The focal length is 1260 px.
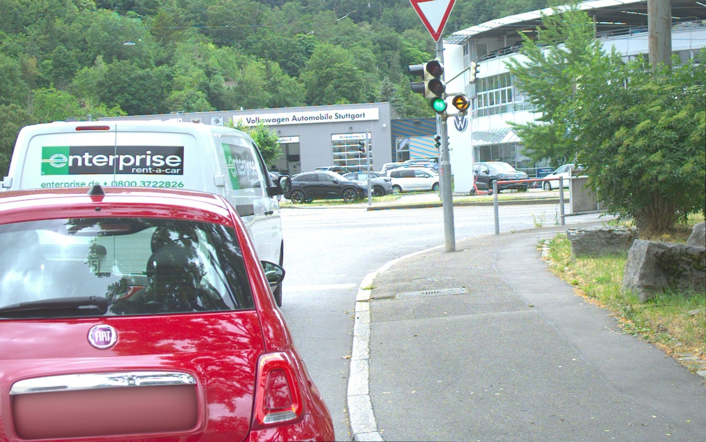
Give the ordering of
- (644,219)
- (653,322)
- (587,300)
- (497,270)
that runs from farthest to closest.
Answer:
1. (644,219)
2. (497,270)
3. (587,300)
4. (653,322)

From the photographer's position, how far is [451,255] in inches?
760

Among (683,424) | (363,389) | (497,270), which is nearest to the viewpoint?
(683,424)

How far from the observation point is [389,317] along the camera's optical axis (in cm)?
1210

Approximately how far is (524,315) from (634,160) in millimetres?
6844

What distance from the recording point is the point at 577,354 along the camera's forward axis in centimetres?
950

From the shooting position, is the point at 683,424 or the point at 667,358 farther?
the point at 667,358

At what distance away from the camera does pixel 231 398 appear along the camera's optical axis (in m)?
4.16

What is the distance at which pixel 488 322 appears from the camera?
1121 centimetres

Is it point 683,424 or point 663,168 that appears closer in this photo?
point 683,424

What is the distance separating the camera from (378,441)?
7.07 m

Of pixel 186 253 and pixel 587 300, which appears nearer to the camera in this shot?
pixel 186 253

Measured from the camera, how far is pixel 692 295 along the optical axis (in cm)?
1098

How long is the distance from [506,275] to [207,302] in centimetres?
1094

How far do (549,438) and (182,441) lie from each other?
323cm

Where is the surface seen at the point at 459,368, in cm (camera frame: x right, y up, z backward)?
(79, -110, -914)

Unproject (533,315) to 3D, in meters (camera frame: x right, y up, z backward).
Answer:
(1.68, -0.90, -11.56)

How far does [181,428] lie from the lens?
4078 millimetres

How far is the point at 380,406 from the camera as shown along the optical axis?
7.90 meters

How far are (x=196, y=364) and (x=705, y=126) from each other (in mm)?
15229

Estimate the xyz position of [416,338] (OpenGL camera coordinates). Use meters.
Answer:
(0.55, -1.01, -10.56)

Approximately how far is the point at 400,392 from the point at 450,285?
586cm

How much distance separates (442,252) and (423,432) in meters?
13.4
